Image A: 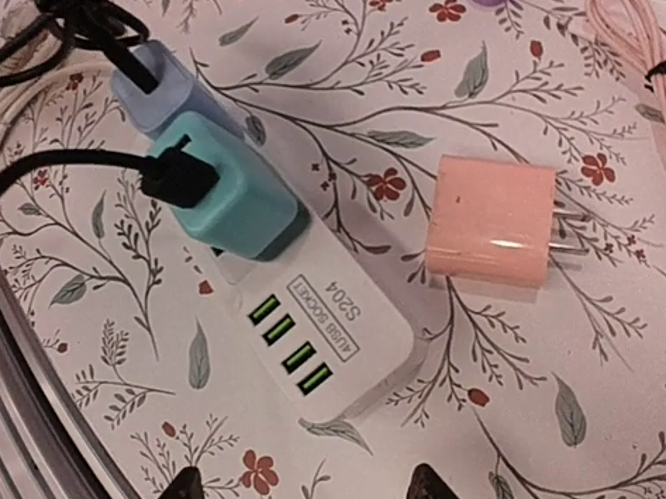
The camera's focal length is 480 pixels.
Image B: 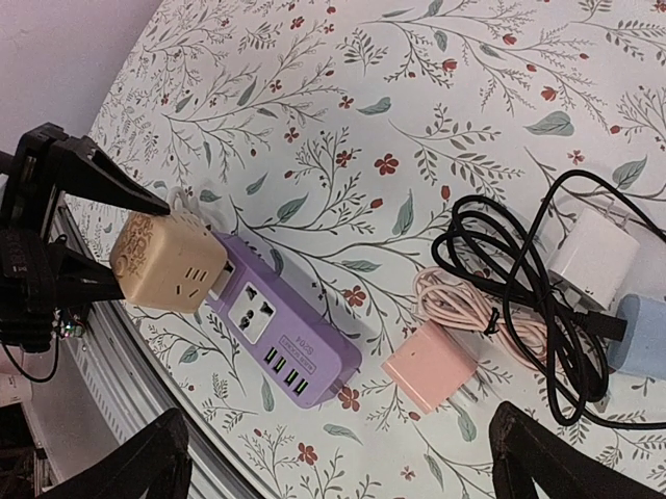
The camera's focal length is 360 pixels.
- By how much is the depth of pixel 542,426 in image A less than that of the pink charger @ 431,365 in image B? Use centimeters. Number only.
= 3.4
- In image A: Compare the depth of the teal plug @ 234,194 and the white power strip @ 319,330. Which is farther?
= white power strip
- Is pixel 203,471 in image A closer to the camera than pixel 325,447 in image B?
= yes
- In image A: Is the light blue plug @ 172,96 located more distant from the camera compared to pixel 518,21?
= no
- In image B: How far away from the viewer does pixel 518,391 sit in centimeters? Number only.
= 18.6
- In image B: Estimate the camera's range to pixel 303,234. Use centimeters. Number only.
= 27.1
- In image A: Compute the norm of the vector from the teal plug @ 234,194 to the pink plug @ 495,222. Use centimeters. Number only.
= 8.4
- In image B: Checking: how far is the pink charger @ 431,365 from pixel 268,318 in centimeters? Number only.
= 11.3
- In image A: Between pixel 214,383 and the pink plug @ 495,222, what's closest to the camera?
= pink plug @ 495,222
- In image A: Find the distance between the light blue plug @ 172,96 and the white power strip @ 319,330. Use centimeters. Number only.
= 9.5
